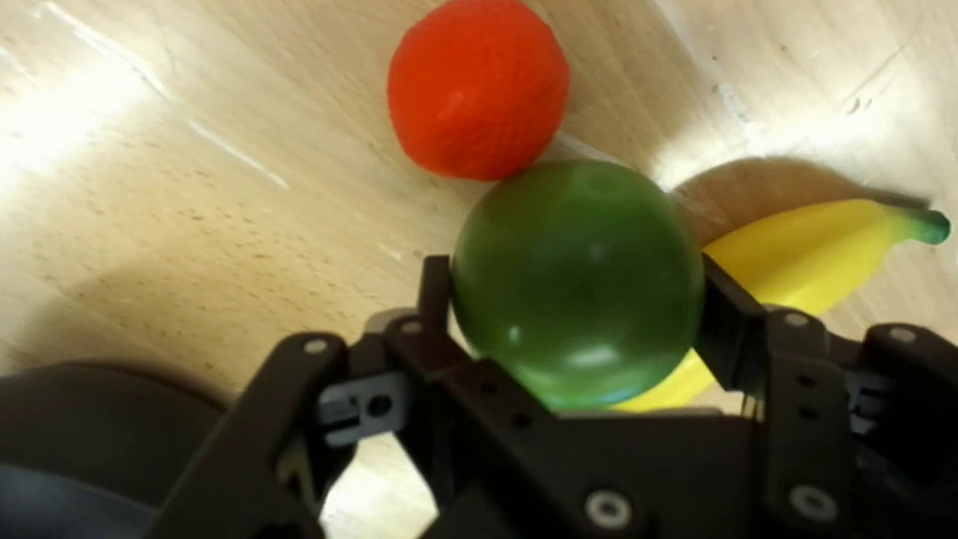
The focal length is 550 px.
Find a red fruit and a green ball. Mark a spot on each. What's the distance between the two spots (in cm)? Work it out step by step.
Red fruit: at (477, 68), depth ≈ 12.3 cm
Green ball: at (577, 260), depth ≈ 13.0 cm
Gap across the image ≈ 4.9 cm
Depth gap = 13.0 − 12.3 = 0.7 cm
Distance = √(gap across the image² + depth gap²) = √(4.9² + 0.7²) = 4.9 cm
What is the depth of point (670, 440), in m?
0.090
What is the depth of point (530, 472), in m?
0.075
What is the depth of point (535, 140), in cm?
14.0
